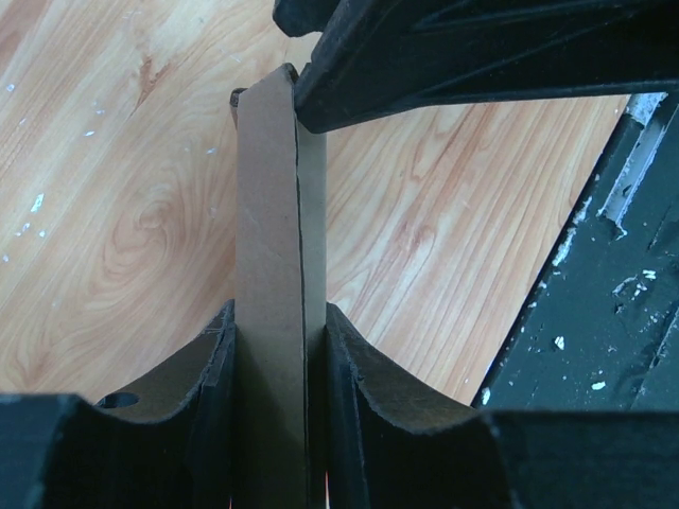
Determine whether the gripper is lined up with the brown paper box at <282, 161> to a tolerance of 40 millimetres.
No.

